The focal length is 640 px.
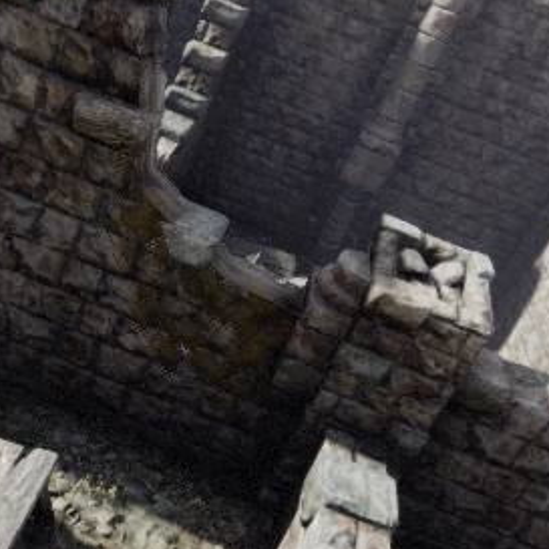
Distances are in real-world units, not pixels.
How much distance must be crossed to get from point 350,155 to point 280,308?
8.64 metres

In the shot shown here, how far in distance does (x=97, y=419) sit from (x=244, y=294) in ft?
8.83

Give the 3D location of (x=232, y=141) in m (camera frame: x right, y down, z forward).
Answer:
(-1.05, -3.34, 16.06)

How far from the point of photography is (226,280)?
23.9 feet

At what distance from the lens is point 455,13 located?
45.0ft

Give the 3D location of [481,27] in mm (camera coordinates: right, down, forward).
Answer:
(4588, -5495, 14207)

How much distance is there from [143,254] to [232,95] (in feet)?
30.0

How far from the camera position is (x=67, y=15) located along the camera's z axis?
6119 mm

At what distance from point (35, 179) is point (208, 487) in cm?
423

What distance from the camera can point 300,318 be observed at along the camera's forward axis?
7.12 m

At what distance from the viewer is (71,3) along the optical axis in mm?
6068

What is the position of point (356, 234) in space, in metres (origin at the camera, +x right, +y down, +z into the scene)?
(2.10, -1.04, 16.37)

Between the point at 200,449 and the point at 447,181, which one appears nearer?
the point at 200,449

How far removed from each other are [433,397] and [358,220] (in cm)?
958

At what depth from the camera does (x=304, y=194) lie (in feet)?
53.8

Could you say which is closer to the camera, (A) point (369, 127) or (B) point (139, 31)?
(B) point (139, 31)

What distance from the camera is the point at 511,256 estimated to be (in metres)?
16.2

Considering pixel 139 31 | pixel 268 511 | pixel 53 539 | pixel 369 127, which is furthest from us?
pixel 369 127

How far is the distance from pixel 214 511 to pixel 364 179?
31.1 ft

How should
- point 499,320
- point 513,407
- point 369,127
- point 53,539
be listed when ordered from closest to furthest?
point 53,539, point 513,407, point 369,127, point 499,320

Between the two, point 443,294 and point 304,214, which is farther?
point 304,214

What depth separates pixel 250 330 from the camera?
24.0 ft

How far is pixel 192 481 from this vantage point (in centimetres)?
792
